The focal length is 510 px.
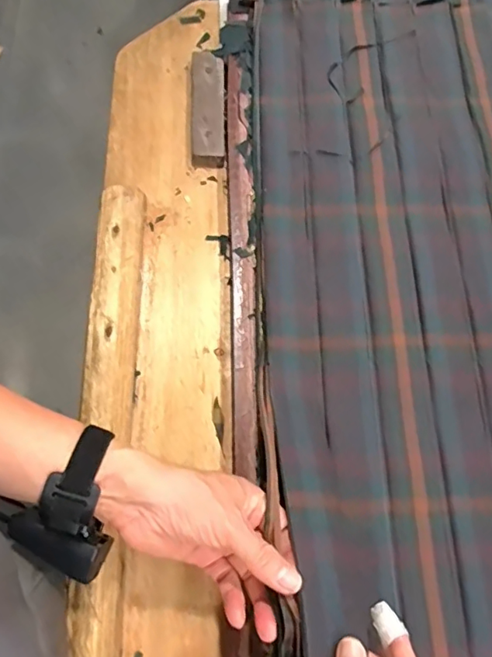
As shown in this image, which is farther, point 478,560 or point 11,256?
point 11,256

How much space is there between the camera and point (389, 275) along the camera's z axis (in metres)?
0.500

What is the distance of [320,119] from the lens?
56.3cm

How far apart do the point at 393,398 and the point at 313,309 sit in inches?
4.31

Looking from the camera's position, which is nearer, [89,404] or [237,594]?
[237,594]

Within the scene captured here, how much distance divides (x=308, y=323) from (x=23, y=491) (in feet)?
0.906

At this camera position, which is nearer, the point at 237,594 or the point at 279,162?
the point at 237,594

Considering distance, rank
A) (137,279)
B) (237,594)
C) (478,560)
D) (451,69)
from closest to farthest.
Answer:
(237,594), (478,560), (137,279), (451,69)

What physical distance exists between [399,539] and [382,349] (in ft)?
0.534

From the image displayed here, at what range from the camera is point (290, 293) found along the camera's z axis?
49.5cm

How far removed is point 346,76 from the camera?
58.8 cm

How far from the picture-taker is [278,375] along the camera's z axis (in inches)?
18.15

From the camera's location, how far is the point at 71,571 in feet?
1.181

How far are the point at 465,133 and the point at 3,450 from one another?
554 millimetres

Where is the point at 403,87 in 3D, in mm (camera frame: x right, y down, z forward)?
(180, -275, 585)

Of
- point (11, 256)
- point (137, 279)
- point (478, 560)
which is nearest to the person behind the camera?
point (478, 560)

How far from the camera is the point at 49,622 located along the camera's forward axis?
1.225 ft

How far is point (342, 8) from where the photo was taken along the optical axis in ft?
2.047

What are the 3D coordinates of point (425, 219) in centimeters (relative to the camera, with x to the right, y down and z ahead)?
(18.5, -11.2, 52.7)

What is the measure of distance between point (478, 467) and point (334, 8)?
54.6 centimetres

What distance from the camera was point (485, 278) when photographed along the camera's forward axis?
50.2 centimetres

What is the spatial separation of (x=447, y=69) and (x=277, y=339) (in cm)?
39.6

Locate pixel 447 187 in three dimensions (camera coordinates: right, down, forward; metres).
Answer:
(0.213, -0.149, 0.543)
